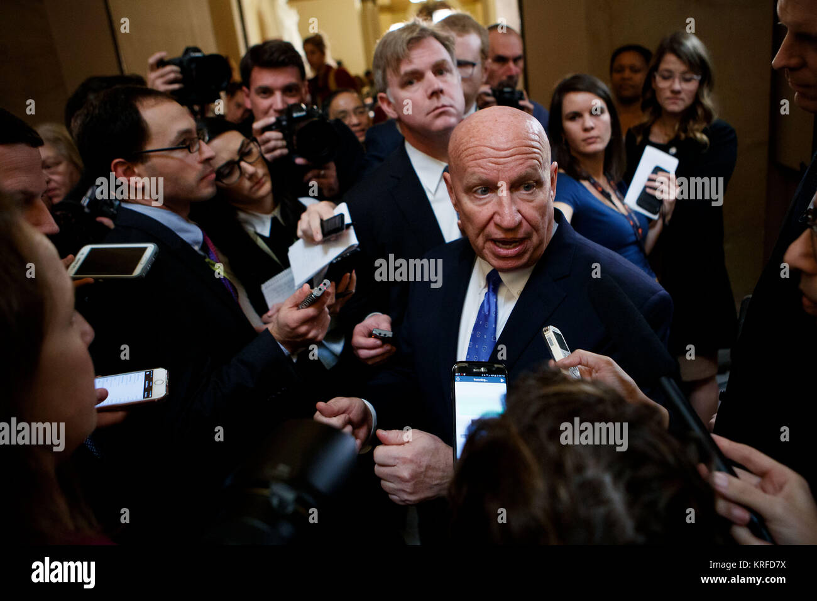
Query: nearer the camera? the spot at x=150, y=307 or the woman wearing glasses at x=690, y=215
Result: the spot at x=150, y=307
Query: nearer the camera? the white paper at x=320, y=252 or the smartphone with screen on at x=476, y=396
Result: the smartphone with screen on
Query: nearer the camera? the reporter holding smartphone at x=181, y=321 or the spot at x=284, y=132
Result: the reporter holding smartphone at x=181, y=321
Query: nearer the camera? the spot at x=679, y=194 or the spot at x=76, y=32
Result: the spot at x=679, y=194
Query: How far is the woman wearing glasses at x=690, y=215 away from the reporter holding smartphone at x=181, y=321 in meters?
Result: 1.45 meters
